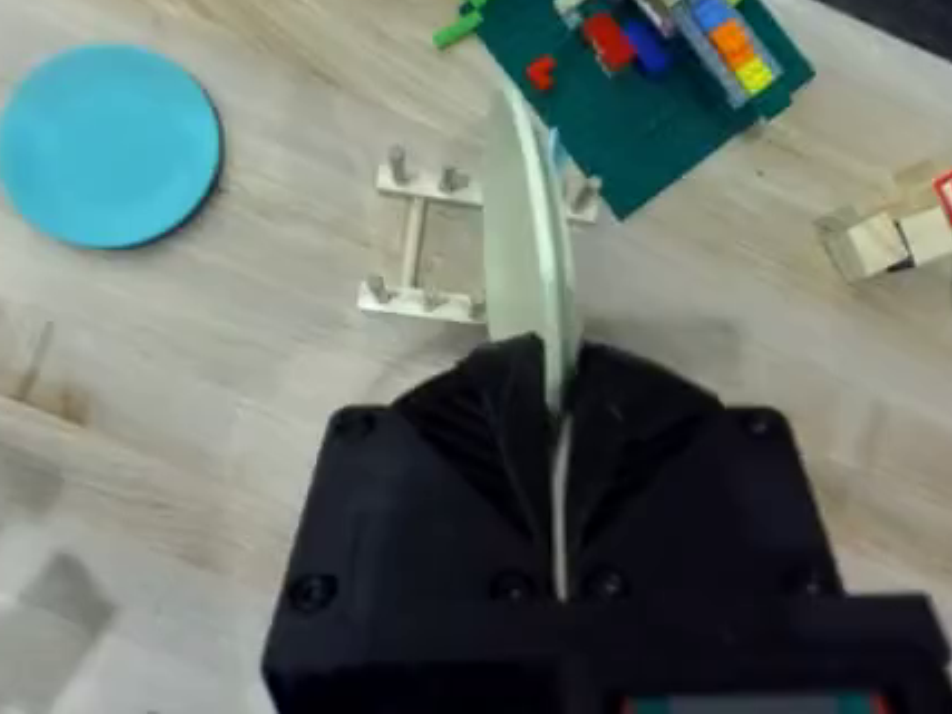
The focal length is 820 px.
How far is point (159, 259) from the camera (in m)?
0.45
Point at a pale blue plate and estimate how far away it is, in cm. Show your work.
Location: (110, 130)
Edge pixels: (110, 45), (110, 246)
Size in pixels = 246 - 45 = 201 px
Physical size: about 11.3 cm
Depth = focal length * physical size / size in pixels = 820 * 11.3 / 201 = 46.1 cm
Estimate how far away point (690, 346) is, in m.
0.48
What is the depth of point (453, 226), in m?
0.47
